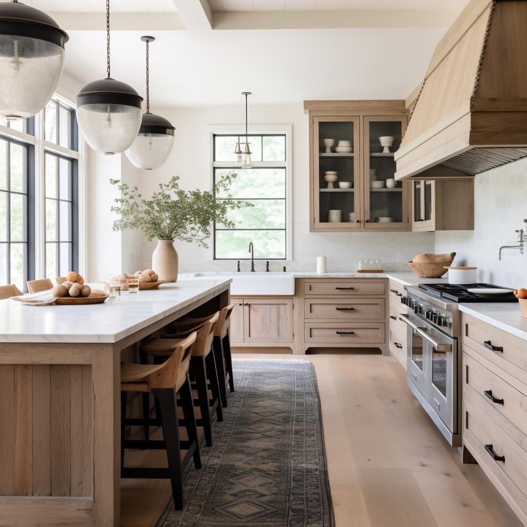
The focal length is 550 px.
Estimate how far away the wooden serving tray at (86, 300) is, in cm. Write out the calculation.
Edges: (55, 300), (107, 296)
Actual size ~ 26.9 cm
Size in pixels = sqrt((107 - 55)**2 + (300 - 296)**2) = 52 px
Distance = focal length * actual size / size in pixels = 550 * 26.9 / 52 = 284.5 cm
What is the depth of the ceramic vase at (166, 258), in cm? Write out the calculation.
Edges: (165, 239), (165, 283)
Actual size ~ 32.9 cm
Size in pixels = 283 - 239 = 44 px
Distance = focal length * actual size / size in pixels = 550 * 32.9 / 44 = 411.2 cm
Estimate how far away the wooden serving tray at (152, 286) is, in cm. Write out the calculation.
Edges: (138, 284), (163, 283)
Actual size ~ 16.9 cm
Size in pixels = sqrt((163 - 138)**2 + (284 - 283)**2) = 25 px
Distance = focal length * actual size / size in pixels = 550 * 16.9 / 25 = 371.8 cm
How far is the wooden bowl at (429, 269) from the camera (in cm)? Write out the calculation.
Edges: (408, 263), (450, 264)
Actual size ~ 38.5 cm
Size in pixels = sqrt((450 - 408)**2 + (264 - 263)**2) = 42 px
Distance = focal length * actual size / size in pixels = 550 * 38.5 / 42 = 504.2 cm
